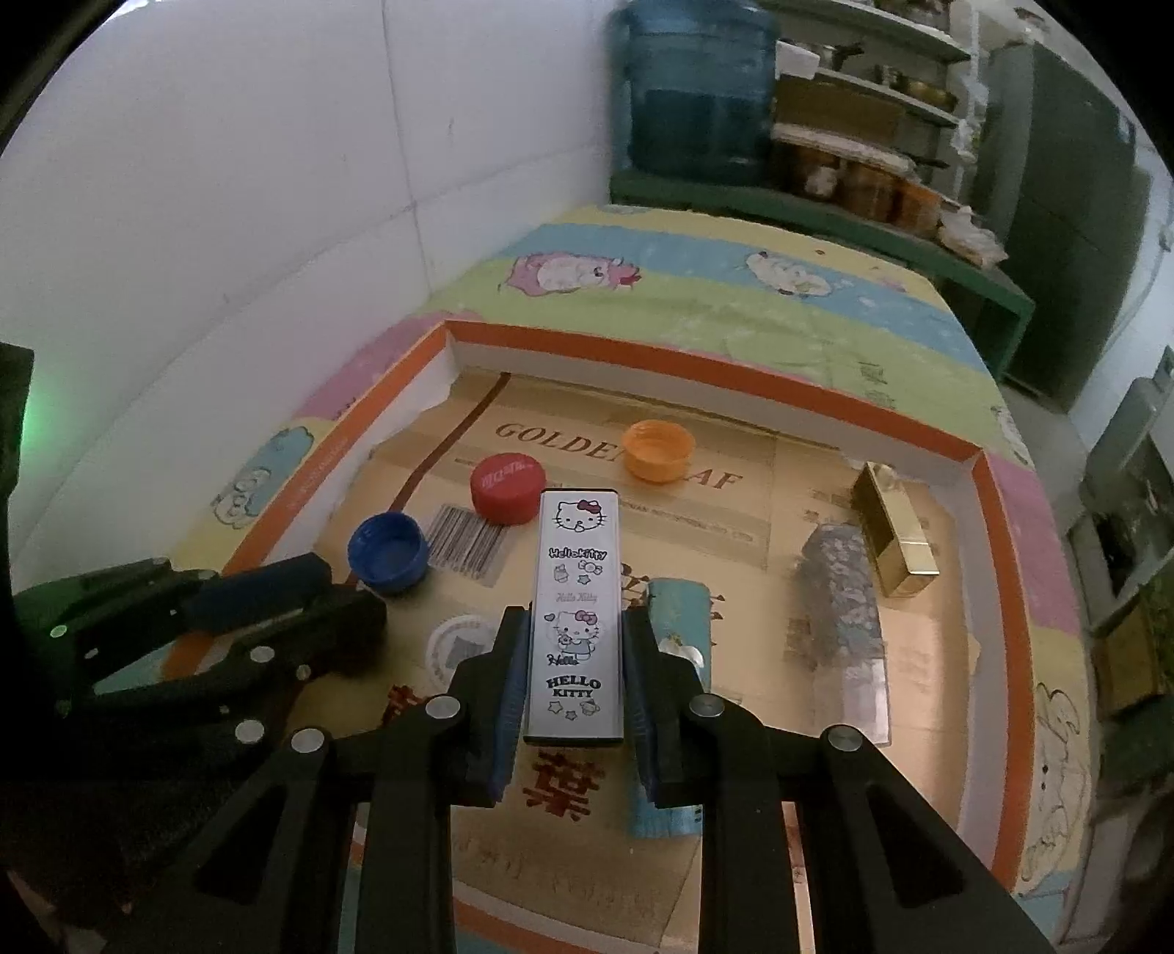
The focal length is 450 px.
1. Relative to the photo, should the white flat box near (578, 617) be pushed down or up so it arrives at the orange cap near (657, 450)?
Up.
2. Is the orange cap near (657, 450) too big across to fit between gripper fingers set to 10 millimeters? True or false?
True.
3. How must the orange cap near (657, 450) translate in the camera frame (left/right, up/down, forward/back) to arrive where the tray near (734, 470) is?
36 millimeters to the right, 8 millimeters down, 2 millimeters forward.
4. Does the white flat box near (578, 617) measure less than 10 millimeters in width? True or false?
False.
